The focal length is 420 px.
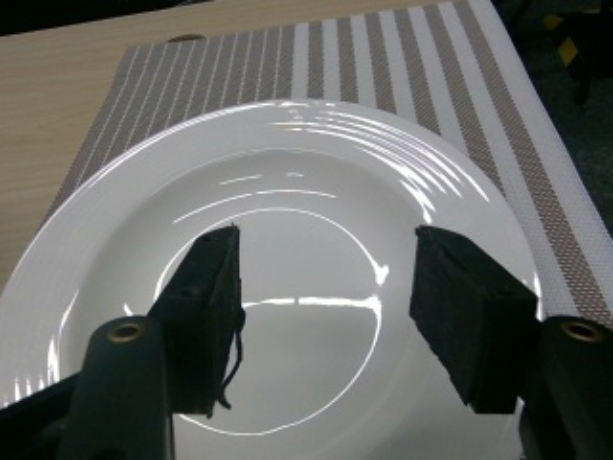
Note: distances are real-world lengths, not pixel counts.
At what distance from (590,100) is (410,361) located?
1298mm

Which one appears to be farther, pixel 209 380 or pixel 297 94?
pixel 297 94

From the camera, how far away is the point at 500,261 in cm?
16.4

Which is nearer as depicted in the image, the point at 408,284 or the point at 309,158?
the point at 408,284

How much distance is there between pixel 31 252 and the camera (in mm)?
186

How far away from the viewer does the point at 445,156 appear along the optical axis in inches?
7.68

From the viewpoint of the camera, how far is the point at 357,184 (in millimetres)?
206

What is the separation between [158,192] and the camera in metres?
0.211

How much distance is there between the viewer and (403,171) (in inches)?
7.78

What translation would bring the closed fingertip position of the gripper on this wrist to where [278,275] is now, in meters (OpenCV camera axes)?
(-0.018, 0.013, 0.086)

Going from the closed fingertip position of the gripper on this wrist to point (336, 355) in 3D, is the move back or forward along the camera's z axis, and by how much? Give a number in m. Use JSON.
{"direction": "forward", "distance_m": 0.059}

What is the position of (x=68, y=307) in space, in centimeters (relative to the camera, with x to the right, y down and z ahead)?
(-10.2, 3.3, 17.3)

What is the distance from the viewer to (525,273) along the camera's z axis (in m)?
0.158

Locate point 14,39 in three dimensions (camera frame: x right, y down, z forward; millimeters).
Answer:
(-308, -201, 424)

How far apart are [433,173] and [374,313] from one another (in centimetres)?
7.0

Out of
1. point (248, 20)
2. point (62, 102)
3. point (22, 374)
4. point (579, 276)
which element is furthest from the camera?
point (248, 20)

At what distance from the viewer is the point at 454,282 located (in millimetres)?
78

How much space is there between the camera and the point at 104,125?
302 millimetres

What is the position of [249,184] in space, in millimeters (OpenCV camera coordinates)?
(-30, -24, 222)

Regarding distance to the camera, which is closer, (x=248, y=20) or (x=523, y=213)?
(x=523, y=213)

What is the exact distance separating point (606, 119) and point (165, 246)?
126.6 centimetres

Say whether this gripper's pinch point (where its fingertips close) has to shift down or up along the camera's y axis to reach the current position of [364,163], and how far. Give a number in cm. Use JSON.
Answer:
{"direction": "up", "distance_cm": 4.1}

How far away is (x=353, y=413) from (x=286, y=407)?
0.026m

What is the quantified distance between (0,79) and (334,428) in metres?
0.425

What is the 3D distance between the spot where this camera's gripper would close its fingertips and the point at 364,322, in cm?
7.5

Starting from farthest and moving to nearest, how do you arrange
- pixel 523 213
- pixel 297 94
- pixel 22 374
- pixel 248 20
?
pixel 248 20, pixel 297 94, pixel 523 213, pixel 22 374

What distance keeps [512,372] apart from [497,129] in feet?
0.672
